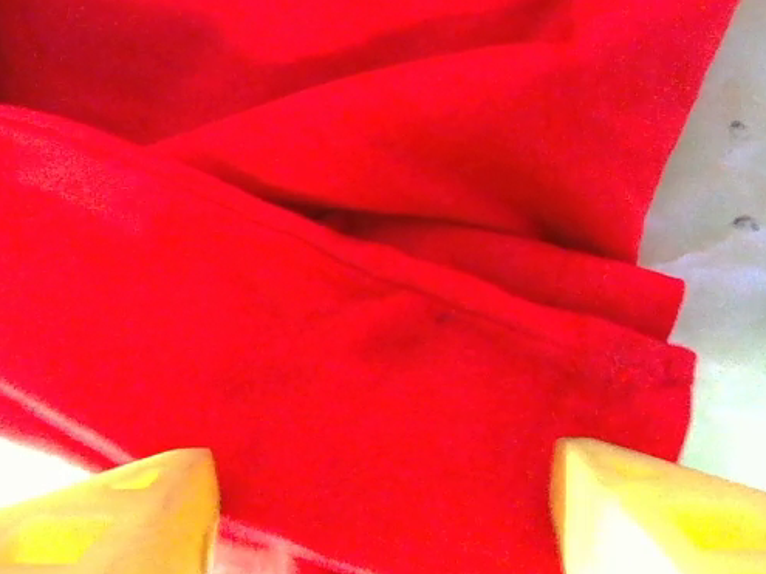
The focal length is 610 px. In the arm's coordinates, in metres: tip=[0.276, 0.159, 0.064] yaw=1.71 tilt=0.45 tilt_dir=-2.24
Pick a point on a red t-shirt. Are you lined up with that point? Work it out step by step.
Red t-shirt: pixel (338, 174)
Spot straight below the gripper: (392, 459)
Offset right in the picture: about -0.015 m
Offset up in the picture: about 0.045 m
Picture right, in the arm's axes = (cos(yaw), sin(yaw)) = (cos(1.71), sin(1.71)) = (-0.139, 0.990)
Picture up, in the arm's axes = (-sin(yaw), cos(yaw)) = (-0.990, -0.139)
Move = offset right * picture right + offset up * picture up = -0.015 * (-0.139, 0.990) + 0.045 * (-0.990, -0.139) = (-0.042, -0.021) m
New position = tip + move = (0.276, 0.159) + (-0.042, -0.021) = (0.234, 0.138) m
Distance to move = sqrt((-0.042)^2 + (-0.021)^2) = 0.047 m
Lined up (within 0.02 m)? 0.047 >= 0.02, so no
